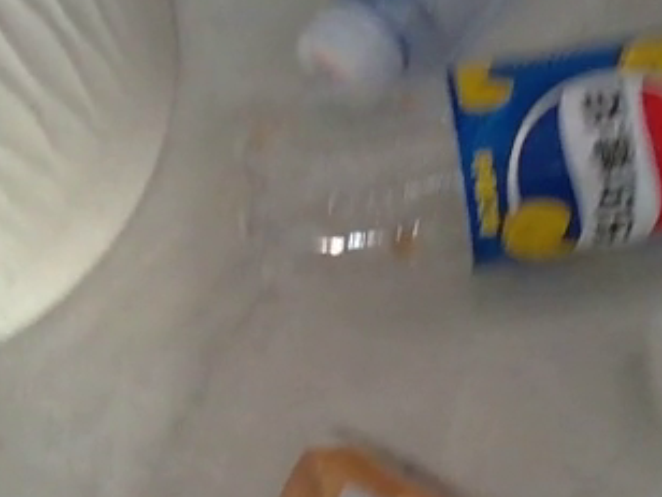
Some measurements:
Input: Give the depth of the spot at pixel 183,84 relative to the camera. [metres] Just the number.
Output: 0.322
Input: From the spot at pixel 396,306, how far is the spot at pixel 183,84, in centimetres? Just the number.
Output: 12.1
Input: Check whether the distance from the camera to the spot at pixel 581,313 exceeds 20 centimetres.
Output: yes
